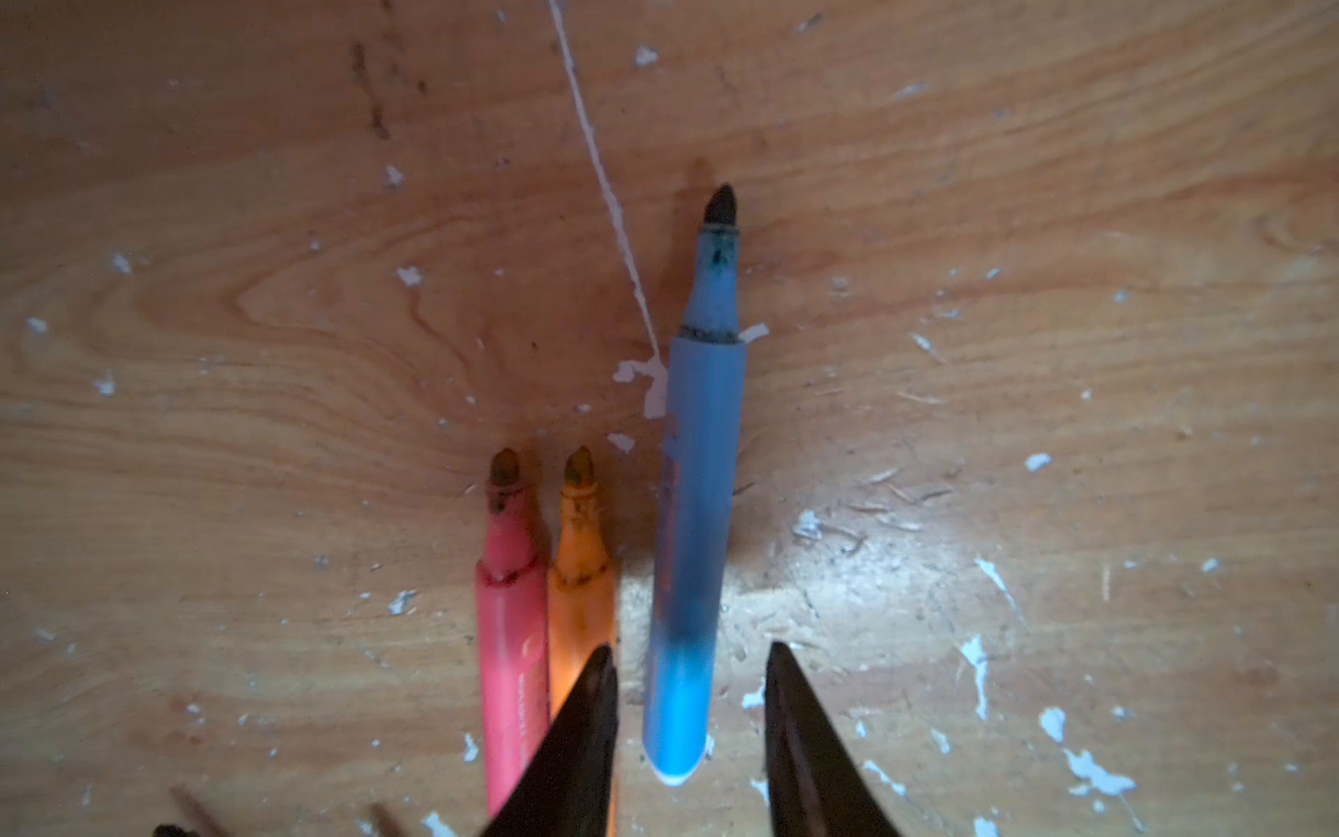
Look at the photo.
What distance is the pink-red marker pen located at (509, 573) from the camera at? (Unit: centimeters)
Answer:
It's about 10.1 centimeters away.
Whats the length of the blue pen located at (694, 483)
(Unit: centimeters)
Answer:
Approximately 12.0 centimeters.
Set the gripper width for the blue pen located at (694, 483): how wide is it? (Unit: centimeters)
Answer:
1.4 centimeters wide.
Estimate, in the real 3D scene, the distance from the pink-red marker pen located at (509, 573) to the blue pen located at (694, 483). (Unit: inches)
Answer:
It's about 1.8 inches.
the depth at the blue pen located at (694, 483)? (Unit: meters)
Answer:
It's 0.091 meters away.
